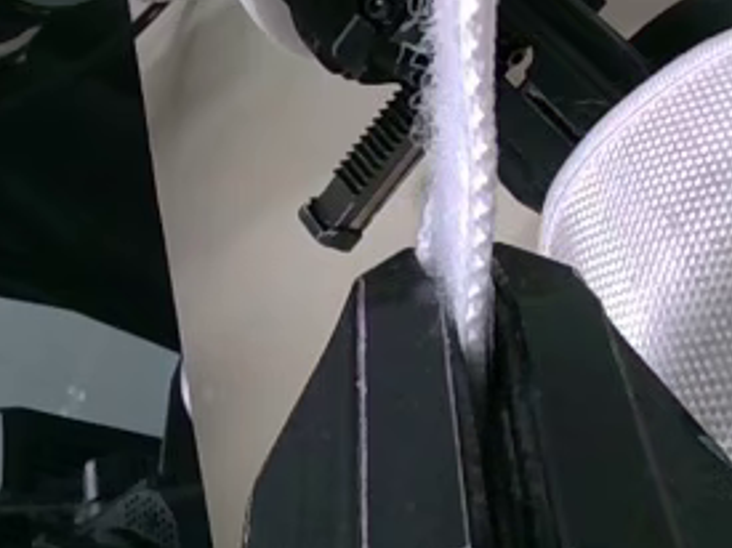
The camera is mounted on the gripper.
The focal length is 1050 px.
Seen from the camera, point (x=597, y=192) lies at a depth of 159 mm.
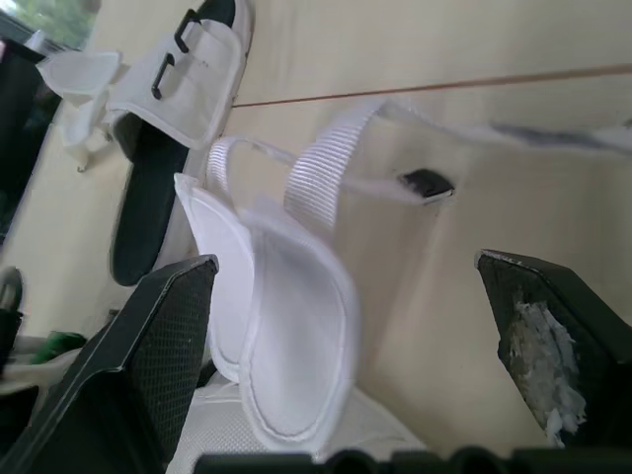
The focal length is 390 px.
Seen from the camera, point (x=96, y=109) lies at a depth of 328 mm.
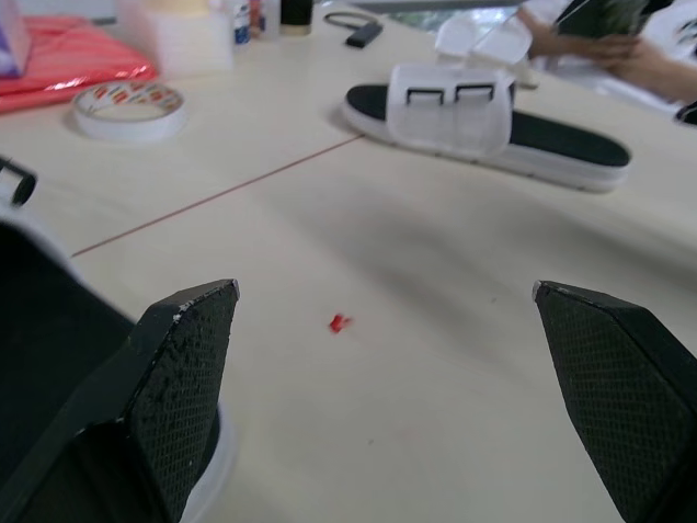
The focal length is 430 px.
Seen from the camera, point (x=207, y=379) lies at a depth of 82 mm.
